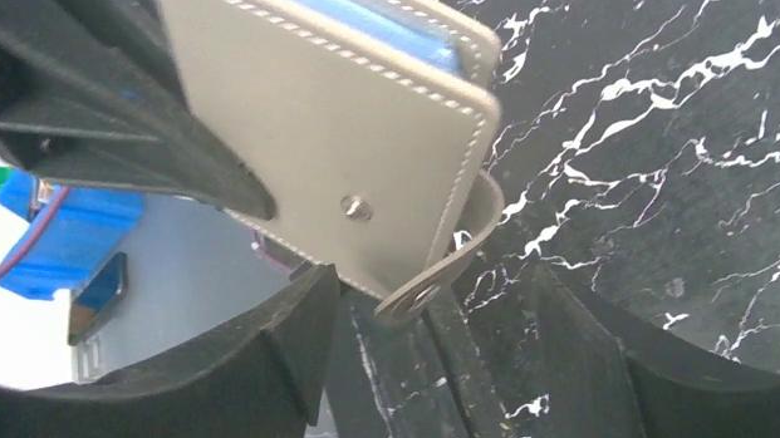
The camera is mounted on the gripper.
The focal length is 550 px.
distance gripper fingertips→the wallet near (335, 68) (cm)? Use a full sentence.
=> The straight-line distance between the gripper tips and the wallet near (335, 68) is 6.6 centimeters.
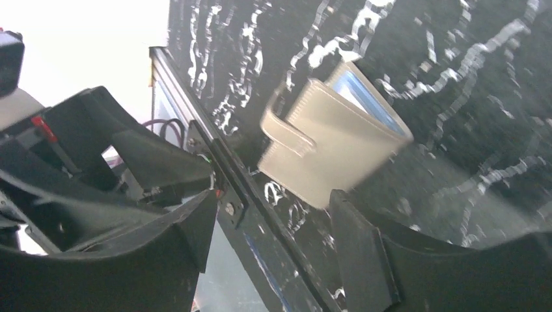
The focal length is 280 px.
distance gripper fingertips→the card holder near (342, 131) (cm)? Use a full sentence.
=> The straight-line distance between the gripper tips and the card holder near (342, 131) is 7.6 centimeters.
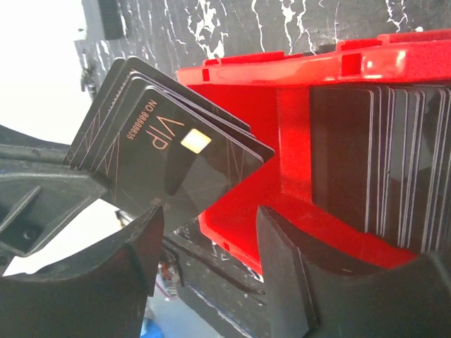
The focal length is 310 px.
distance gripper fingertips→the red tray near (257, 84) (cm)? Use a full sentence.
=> The straight-line distance between the gripper tips and the red tray near (257, 84) is 6.3 centimeters.
